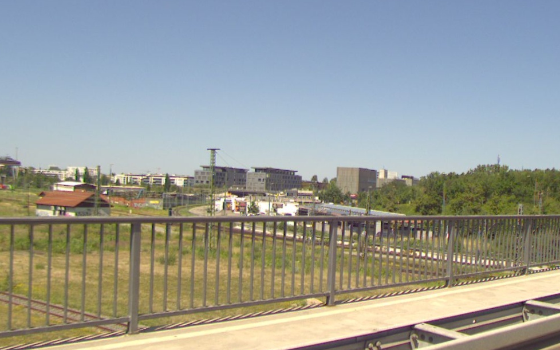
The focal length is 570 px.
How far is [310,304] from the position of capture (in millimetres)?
44923

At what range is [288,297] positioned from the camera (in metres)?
48.8

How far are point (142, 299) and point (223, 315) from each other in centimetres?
785

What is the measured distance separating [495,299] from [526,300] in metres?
0.43

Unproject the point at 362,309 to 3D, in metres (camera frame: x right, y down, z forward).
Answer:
(6.66, 10.43, 45.13)

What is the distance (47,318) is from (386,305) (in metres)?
25.9

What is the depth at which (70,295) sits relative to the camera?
156ft

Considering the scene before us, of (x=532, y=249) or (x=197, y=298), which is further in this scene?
(x=197, y=298)

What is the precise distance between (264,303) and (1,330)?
758 inches

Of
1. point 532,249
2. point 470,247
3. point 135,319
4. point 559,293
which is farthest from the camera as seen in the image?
point 135,319

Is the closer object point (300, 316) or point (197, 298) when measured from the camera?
point (300, 316)

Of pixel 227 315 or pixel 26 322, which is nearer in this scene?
pixel 26 322

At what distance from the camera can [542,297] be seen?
7.31 meters

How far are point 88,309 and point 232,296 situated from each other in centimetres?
1186

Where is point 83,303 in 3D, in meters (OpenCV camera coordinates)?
(-15.07, 9.60, 44.31)

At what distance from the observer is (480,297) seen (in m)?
7.08

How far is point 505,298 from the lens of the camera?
23.1 ft

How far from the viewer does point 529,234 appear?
9.41 meters

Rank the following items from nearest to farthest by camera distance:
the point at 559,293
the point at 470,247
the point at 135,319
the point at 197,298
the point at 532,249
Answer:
the point at 559,293 → the point at 470,247 → the point at 532,249 → the point at 135,319 → the point at 197,298

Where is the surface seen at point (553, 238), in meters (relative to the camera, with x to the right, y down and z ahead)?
(4.96, 1.10, 10.01)

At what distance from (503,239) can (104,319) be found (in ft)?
120

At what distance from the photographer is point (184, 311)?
42099 millimetres

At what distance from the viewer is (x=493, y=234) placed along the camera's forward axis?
859 centimetres
